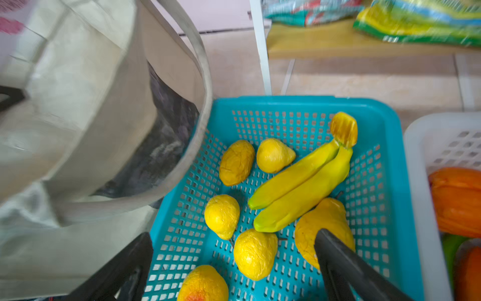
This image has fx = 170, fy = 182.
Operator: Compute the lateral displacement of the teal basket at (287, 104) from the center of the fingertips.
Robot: right: 79 mm
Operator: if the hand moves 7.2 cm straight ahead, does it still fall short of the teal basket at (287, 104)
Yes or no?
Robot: yes
